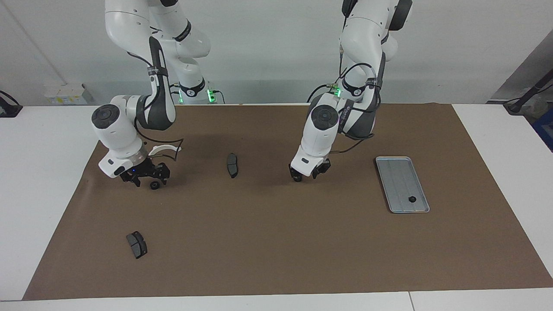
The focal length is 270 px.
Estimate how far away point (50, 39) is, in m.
1.58
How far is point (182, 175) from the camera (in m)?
1.01
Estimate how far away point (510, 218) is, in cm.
93.8
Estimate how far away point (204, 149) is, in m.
1.09
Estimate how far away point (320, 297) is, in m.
0.78
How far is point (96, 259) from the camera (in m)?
0.83
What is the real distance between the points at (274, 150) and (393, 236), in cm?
53.6
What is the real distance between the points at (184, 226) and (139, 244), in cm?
14.4
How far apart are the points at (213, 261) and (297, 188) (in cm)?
37.9
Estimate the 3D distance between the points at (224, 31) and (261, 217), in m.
1.21
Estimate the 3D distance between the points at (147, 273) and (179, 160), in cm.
42.1
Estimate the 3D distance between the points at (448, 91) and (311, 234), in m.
1.85
